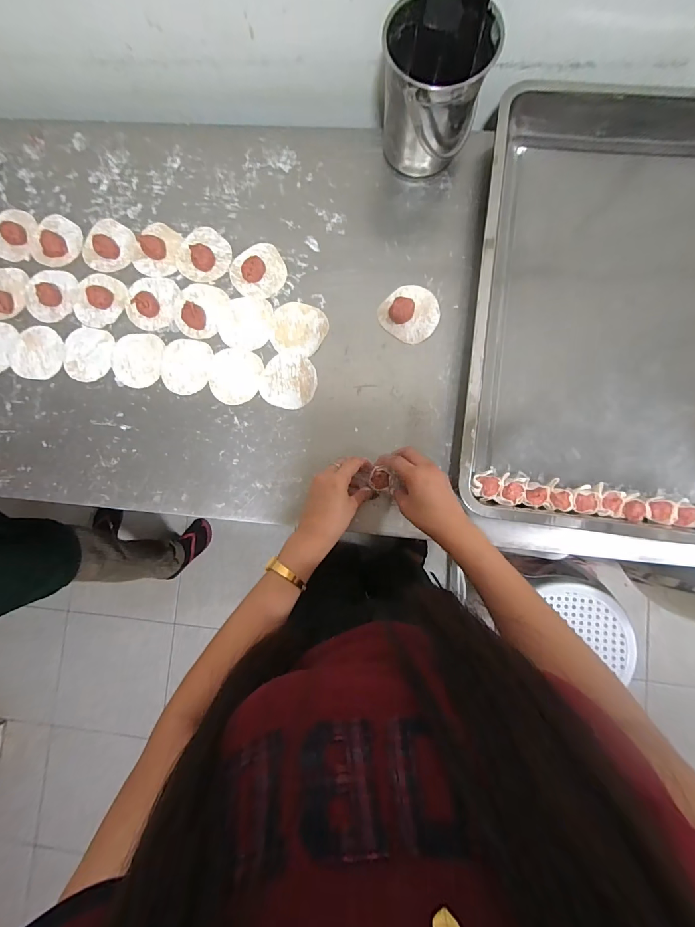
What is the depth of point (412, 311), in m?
0.522
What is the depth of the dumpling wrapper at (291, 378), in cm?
53.9
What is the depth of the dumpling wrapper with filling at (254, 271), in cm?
54.5
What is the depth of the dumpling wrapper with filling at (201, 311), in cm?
55.0
